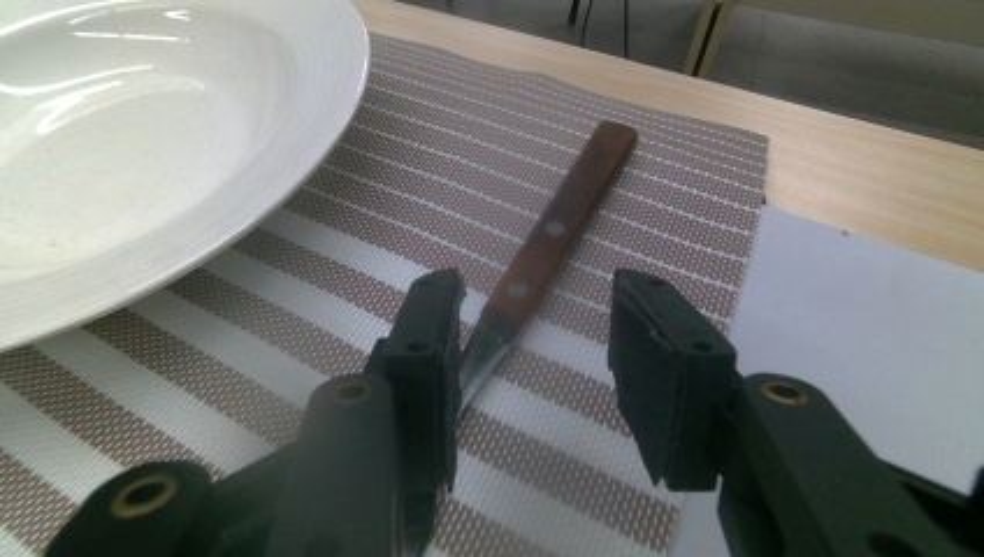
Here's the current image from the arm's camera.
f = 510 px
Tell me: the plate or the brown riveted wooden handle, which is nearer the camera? The brown riveted wooden handle
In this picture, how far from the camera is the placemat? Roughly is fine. Approximately 14 cm
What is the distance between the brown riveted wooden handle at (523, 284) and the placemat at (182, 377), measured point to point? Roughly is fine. Approximately 10 cm
